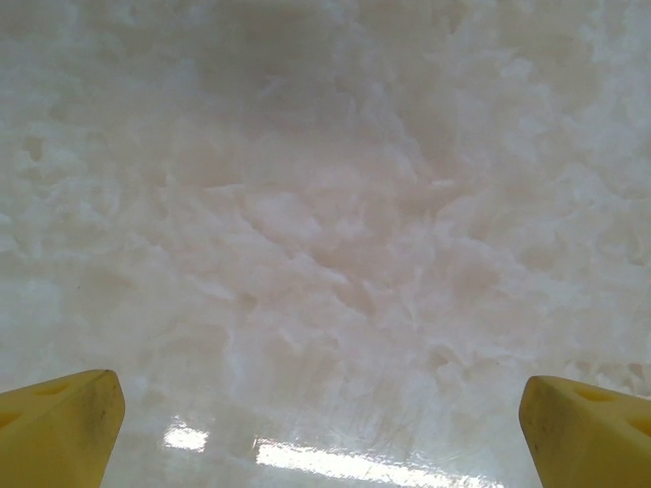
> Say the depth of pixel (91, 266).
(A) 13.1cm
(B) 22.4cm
B
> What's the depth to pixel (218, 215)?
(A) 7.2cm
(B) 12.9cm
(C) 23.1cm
C
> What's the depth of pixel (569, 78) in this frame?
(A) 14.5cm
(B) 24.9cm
B
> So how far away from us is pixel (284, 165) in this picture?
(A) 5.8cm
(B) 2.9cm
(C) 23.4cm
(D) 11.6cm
C
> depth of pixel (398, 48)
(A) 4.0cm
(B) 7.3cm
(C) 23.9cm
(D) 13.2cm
C
